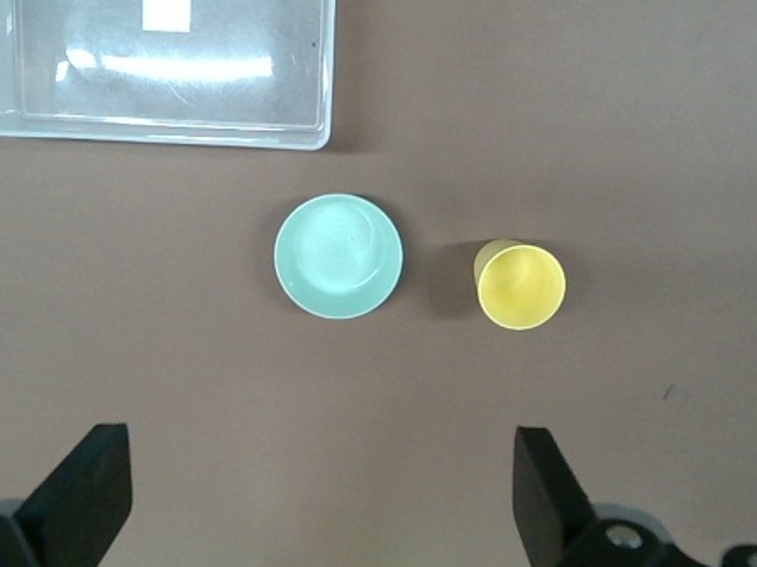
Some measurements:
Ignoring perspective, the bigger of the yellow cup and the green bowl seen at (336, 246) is the green bowl.
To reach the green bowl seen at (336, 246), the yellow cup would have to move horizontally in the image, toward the left.
